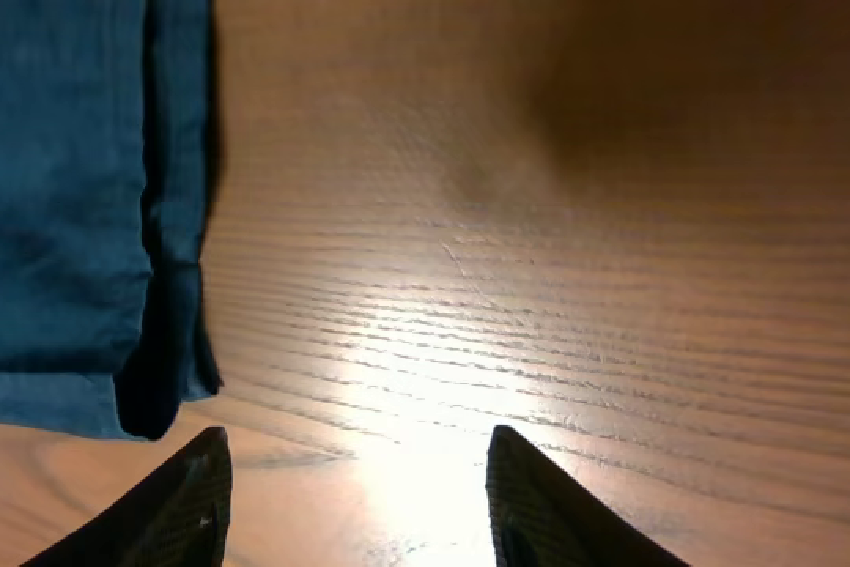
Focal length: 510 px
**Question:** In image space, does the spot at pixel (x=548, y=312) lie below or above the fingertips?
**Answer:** above

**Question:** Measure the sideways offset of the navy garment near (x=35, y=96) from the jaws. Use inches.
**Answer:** left: 5.0in

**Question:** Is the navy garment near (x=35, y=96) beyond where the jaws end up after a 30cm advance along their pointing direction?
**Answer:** no

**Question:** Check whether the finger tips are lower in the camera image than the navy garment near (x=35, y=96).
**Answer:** yes

